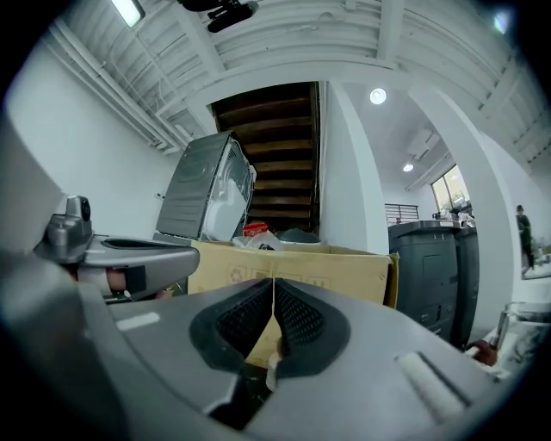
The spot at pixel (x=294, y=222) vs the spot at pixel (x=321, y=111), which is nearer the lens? spot at pixel (x=321, y=111)
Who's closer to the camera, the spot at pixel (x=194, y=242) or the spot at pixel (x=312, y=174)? spot at pixel (x=194, y=242)
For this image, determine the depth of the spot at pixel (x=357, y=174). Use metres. 0.52
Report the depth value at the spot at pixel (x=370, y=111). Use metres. 2.49
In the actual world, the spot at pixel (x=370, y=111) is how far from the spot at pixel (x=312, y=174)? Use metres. 3.25
